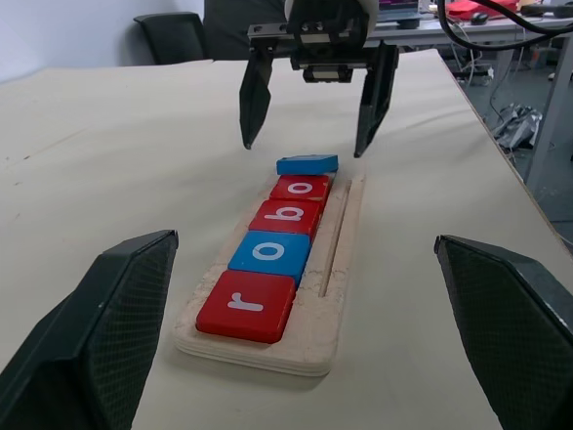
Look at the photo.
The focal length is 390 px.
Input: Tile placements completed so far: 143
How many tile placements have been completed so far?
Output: 143 tile placements
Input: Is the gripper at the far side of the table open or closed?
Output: It is open, with its two fingers spread apart.
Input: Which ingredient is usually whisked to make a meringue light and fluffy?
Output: egg whites
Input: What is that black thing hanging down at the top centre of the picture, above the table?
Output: another robot gripper
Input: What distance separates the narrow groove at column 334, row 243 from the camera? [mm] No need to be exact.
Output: 174mm
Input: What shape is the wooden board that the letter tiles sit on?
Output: a long rectangle with rounded corners
